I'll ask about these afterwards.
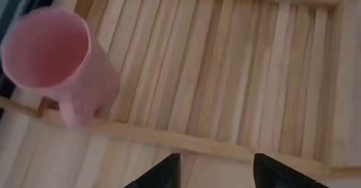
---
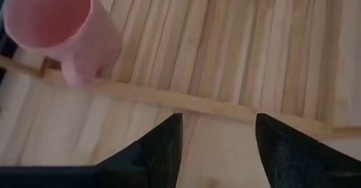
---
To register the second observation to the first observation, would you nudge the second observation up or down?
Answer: down
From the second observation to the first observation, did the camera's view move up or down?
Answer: up
